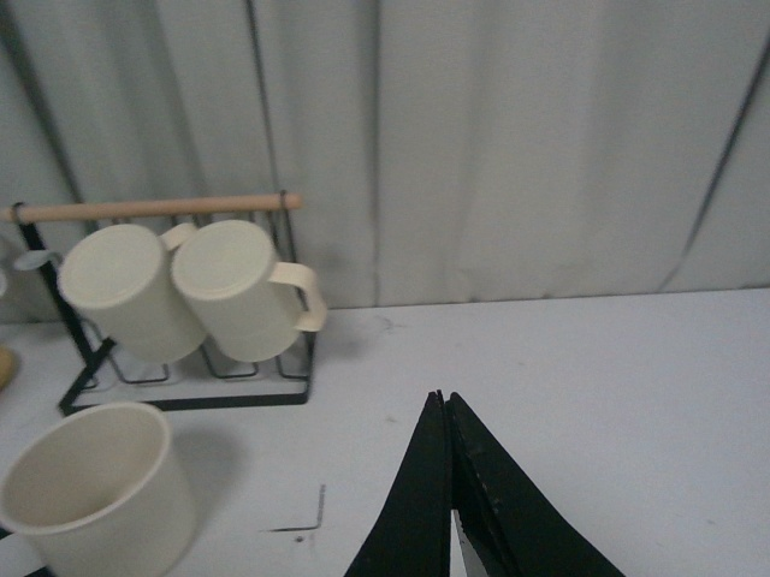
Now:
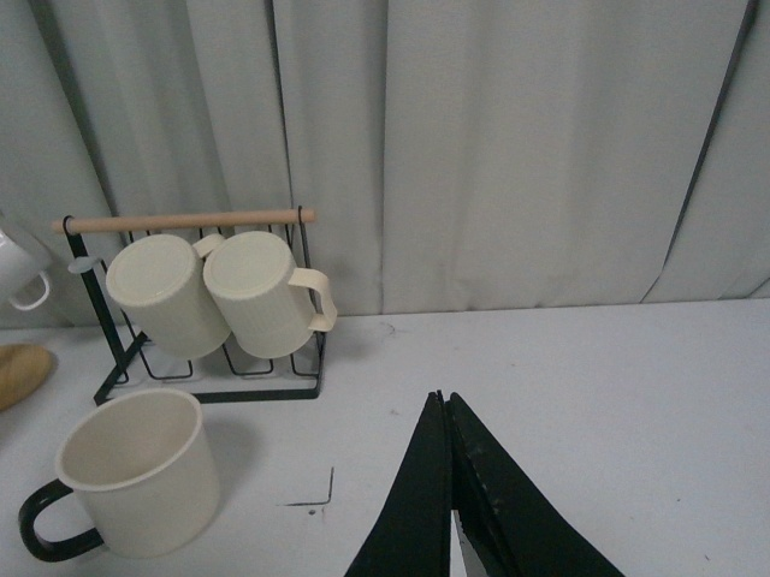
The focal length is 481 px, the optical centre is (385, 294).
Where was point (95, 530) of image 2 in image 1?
[48, 570]
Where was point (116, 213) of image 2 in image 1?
[78, 198]
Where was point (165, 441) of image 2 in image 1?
[133, 460]
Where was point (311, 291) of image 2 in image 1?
[296, 288]
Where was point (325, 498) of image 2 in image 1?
[314, 522]
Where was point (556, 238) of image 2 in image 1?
[568, 224]
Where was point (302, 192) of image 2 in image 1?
[287, 178]
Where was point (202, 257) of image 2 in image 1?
[171, 251]
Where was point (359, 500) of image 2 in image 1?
[352, 524]
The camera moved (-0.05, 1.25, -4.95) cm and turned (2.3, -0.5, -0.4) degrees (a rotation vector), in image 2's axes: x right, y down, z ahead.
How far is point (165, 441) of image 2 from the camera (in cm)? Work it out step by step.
In image 1: (133, 460)
Lens distortion: small
With the camera's turn undone = (133, 460) rotated by (-2.3, 0.5, 0.4) degrees = (133, 479)
Shift in y = 479 - 441 = 38 px
Pixels from centre = 479 - 294 = 185 px
Depth = (focal length * move down - pixels from centre * move ahead) / shift = (481 * 1.25 - 185 * (-4.95)) / 38 = (601.25 - (-915.75)) / 38 = 1517 / 38 = 39.9 cm
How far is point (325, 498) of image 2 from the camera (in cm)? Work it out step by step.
In image 1: (314, 522)
Lens distortion: small
With the camera's turn undone = (314, 522) rotated by (-2.3, 0.5, 0.4) degrees = (315, 545)
Shift in y = 545 - 498 = 47 px
Pixels from centre = 545 - 294 = 251 px
Depth = (focal length * move down - pixels from centre * move ahead) / shift = (481 * 1.25 - 251 * (-4.95)) / 47 = (601.25 - (-1242.45)) / 47 = 1843.7 / 47 = 39.2 cm
